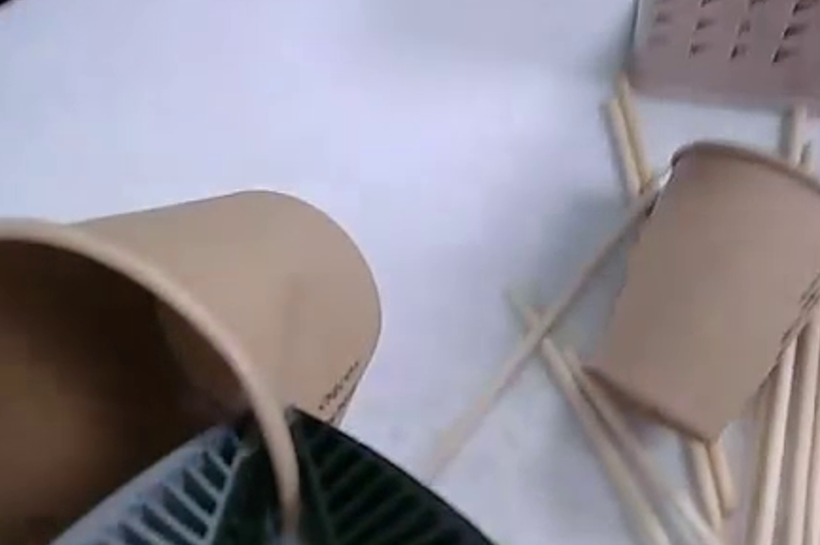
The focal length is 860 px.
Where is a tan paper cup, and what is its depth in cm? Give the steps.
Location: (743, 245)
Edges: (659, 421), (787, 165)
Size in the image = √((787 - 659)² + (421 - 165)²) = 286 px
Actual size ≈ 8.9 cm
Distance from the camera = focal length × actual size / size in the image = 860 × 8.9 / 286 = 26.8 cm
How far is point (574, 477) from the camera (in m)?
0.32
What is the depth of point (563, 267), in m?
0.34
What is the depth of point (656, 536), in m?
0.30
